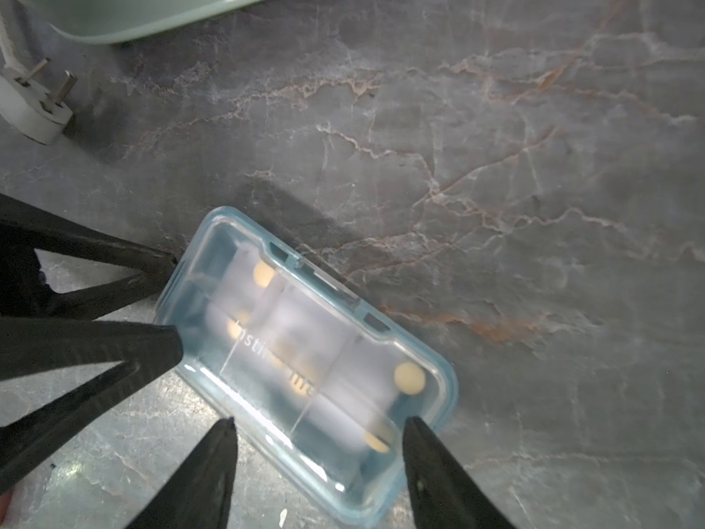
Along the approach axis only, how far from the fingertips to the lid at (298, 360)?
3 centimetres
